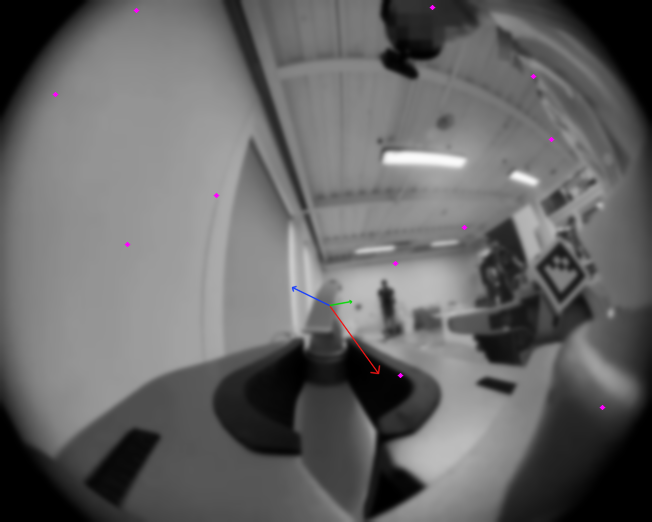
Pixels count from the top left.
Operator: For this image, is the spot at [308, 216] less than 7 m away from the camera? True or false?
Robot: True.
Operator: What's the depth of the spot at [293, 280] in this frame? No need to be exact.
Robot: The distance from the camera to the spot at [293, 280] comes out to 2.1 m.
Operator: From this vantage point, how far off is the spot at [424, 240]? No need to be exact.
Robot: From the lens, the spot at [424, 240] is about 4.5 m away.
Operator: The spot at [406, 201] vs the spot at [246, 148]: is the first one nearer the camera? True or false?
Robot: False.
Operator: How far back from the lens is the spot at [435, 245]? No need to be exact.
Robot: In camera coordinates, the spot at [435, 245] has a depth of 4.4 m.
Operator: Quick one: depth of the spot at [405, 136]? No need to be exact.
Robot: Looking through the camera, the spot at [405, 136] is about 1.5 m away.
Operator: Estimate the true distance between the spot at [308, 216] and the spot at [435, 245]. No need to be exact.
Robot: From the spot at [308, 216] to the spot at [435, 245] it is 4.1 m.
